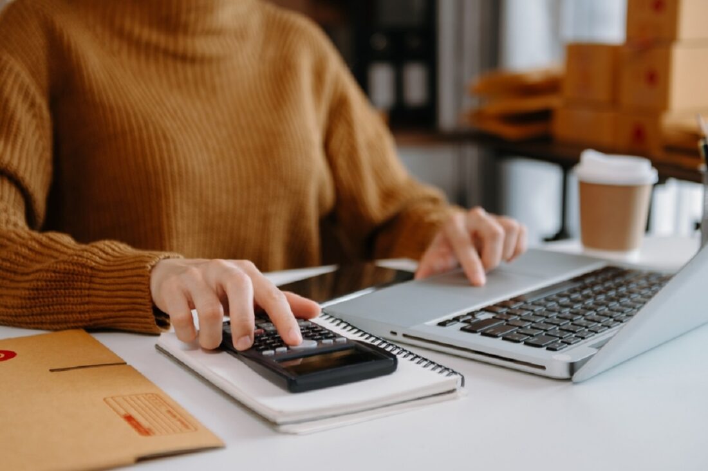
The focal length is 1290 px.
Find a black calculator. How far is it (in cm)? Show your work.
Pixel: (310, 357)
Endpoints: (221, 347), (395, 367)
Apparent span = √((395 - 221)² + (367 - 347)²) = 175 px
Real span ≈ 14.1 cm
Distance from the camera = focal length × real span / apparent span = 1290 × 14.1 / 175 = 103.9 cm
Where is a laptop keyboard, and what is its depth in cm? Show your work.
Pixel: (565, 309)
Endpoints: (439, 325), (669, 277)
Apparent span = √((669 - 439)² + (325 - 277)²) = 235 px
Real span ≈ 21.7 cm
Distance from the camera = focal length × real span / apparent span = 1290 × 21.7 / 235 = 119.1 cm
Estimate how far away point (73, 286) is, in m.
1.254
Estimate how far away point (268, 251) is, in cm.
176.9
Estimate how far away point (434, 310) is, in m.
1.208
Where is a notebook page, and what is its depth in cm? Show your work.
Pixel: (317, 399)
Endpoints: (158, 343), (453, 390)
Apparent span = √((453 - 158)² + (390 - 343)²) = 299 px
Real span ≈ 23.7 cm
Distance from the camera = focal length × real span / apparent span = 1290 × 23.7 / 299 = 102.3 cm
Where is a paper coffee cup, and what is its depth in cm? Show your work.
Pixel: (614, 201)
Endpoints: (613, 252), (614, 155)
Apparent span = √((614 - 613)² + (252 - 155)²) = 97 px
Real span ≈ 11.2 cm
Distance from the camera = focal length × real span / apparent span = 1290 × 11.2 / 97 = 148.9 cm
